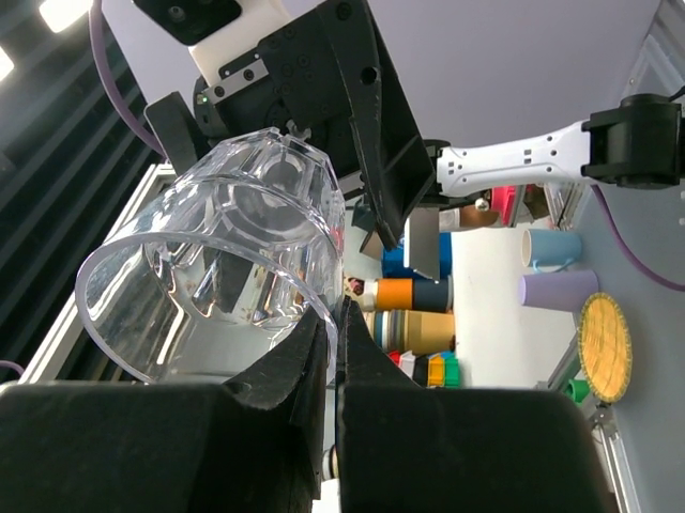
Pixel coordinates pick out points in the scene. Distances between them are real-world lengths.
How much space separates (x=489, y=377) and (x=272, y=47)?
1954 mm

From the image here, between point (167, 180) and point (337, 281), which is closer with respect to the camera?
point (337, 281)

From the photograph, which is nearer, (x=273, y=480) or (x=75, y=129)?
(x=273, y=480)

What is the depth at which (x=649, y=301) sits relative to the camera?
1.982ft

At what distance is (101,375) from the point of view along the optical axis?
234.2 centimetres

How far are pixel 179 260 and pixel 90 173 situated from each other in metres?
2.890

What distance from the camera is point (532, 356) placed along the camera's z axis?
131.8 centimetres

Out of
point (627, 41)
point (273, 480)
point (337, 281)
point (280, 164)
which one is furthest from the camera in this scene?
point (627, 41)

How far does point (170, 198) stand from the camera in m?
0.128

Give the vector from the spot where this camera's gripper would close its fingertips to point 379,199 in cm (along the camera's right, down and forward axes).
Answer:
(1.7, -4.1, 2.6)

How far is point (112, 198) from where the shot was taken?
103.57 inches

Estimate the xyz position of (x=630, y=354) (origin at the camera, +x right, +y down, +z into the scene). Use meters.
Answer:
(0.422, 0.151, 0.626)

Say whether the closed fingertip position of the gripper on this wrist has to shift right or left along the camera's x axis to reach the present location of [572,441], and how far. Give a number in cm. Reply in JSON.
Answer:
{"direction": "right", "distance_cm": 2.2}

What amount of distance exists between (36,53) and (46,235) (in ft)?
3.204

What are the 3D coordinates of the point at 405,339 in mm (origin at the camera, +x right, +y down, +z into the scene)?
(314, 492, 2427)

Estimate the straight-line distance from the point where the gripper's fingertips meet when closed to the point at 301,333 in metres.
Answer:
0.045

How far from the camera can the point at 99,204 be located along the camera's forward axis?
2.584 m

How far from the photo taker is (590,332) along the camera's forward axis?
29.79 inches

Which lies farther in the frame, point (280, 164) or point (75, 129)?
point (75, 129)

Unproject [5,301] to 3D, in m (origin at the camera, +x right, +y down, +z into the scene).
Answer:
(-1.684, 0.234, 2.029)

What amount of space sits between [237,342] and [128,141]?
304.7 cm

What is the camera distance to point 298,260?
0.121 meters

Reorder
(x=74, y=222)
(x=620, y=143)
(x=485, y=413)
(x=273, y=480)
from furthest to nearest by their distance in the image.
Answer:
(x=74, y=222) > (x=620, y=143) > (x=273, y=480) > (x=485, y=413)

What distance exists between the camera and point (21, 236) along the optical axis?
2.133 meters

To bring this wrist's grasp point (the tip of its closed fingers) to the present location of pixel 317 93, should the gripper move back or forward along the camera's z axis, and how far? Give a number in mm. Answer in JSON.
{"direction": "forward", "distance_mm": 74}

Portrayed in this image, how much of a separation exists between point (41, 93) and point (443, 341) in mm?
2635

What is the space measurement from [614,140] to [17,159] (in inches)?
103.70
